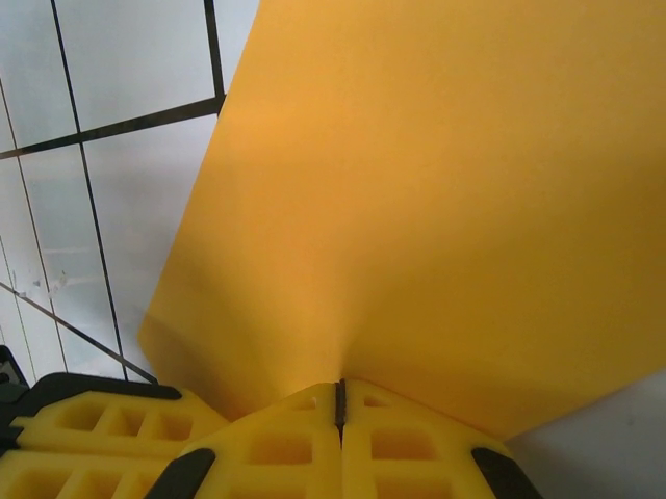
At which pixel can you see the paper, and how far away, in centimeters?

(437, 198), 7.0cm

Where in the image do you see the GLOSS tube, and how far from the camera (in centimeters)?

The camera can't see the GLOSS tube from here.

